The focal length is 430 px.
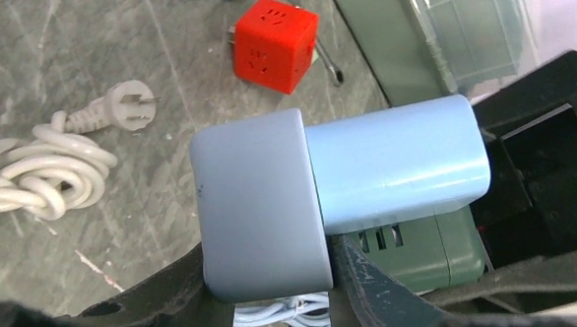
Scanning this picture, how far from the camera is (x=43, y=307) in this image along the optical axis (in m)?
0.268

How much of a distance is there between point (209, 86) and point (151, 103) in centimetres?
9.8

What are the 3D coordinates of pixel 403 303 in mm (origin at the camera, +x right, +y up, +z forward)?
(22, -27, 79)

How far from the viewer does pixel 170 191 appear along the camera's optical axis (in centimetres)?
35.1

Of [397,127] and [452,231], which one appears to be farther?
[452,231]

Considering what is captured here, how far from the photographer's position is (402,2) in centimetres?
52.8

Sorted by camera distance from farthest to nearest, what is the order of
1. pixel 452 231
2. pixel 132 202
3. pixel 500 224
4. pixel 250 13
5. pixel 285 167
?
1. pixel 250 13
2. pixel 132 202
3. pixel 500 224
4. pixel 452 231
5. pixel 285 167

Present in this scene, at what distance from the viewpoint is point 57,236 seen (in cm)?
28.1

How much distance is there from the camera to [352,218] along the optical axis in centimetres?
10.2

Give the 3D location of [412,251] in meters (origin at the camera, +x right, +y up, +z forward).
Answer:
(0.045, -0.032, 0.151)

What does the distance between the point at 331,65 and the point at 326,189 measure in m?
0.475

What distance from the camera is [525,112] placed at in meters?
0.201

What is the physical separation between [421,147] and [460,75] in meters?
0.526

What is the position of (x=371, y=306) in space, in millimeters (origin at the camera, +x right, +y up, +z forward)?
(15, -26, 77)

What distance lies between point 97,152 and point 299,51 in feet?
0.670

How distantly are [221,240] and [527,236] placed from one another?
0.609 ft

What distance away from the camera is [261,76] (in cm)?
41.3

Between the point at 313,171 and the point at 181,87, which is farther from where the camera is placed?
the point at 181,87

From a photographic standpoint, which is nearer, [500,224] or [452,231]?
[452,231]

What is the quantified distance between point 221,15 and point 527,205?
0.326 m

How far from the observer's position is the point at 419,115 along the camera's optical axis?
0.106 metres

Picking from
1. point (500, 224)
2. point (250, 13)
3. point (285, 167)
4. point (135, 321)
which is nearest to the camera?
point (135, 321)

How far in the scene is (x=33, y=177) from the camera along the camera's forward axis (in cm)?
23.7
